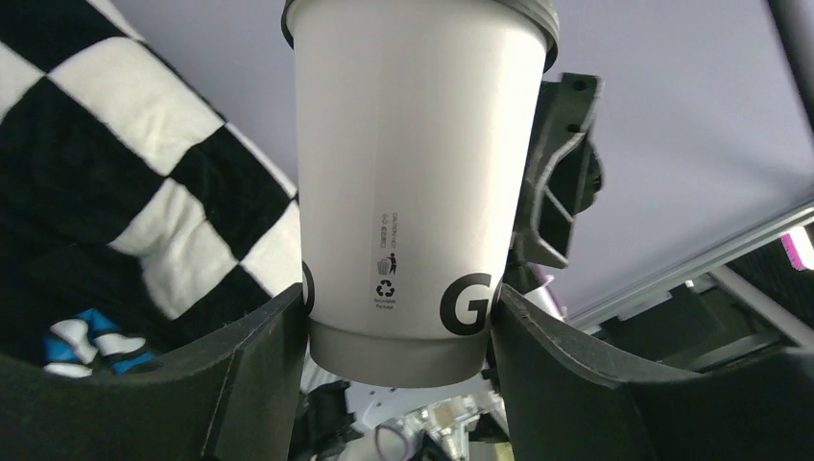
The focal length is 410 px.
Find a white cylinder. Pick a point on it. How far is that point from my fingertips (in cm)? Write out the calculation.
Where the fingertips would meet: pixel (403, 287), depth ≈ 14.9 cm
White cylinder: pixel (419, 69), depth ≈ 10.0 cm
Forward = object depth − fingertip depth = 10.0 − 14.9 = -4.9 cm
Right of the fingertips ≈ 0.5 cm
Down from the fingertips ≈ -5.9 cm
Straight-line distance = √(forward² + right² + down²) = √((-4.9)² + 0.5² + (-5.9)²) = 7.7 cm
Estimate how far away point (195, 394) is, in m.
0.07
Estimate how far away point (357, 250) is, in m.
0.11
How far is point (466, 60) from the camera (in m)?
0.10
